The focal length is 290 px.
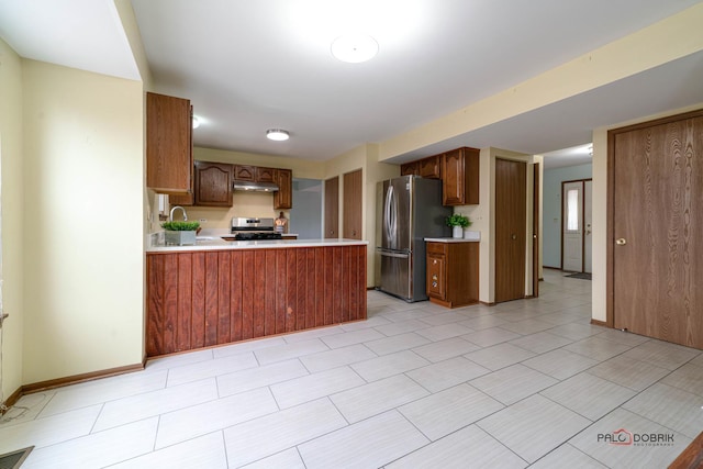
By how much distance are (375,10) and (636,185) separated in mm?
3127

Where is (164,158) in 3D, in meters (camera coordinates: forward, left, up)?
(2.43, 1.56, 0.63)

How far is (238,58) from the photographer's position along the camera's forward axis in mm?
2463

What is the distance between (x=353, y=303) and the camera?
3383 mm

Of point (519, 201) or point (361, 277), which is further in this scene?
point (519, 201)

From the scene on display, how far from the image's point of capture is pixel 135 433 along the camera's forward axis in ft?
5.06

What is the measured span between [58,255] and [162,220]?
180 centimetres

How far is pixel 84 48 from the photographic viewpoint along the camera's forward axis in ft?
5.90

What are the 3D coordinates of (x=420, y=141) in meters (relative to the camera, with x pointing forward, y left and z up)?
(4.13, -0.97, 1.32)

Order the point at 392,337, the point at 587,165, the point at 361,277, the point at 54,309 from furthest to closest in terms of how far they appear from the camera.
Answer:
the point at 587,165 > the point at 361,277 > the point at 392,337 > the point at 54,309

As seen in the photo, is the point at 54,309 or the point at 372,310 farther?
the point at 372,310

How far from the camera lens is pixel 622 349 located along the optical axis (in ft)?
8.61

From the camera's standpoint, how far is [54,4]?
1.45 m

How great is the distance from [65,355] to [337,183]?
473 cm

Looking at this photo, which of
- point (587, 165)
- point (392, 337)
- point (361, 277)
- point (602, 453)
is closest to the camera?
point (602, 453)

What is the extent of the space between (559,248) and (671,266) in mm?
4760

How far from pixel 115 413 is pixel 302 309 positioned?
1.64 meters

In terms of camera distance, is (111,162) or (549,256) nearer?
(111,162)

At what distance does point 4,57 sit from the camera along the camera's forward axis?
1.72 meters

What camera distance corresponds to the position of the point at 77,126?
6.63ft

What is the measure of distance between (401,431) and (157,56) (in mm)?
3258

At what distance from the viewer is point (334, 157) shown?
19.9 ft

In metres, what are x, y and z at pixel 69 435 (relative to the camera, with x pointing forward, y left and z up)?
(1.53, 1.47, -1.05)
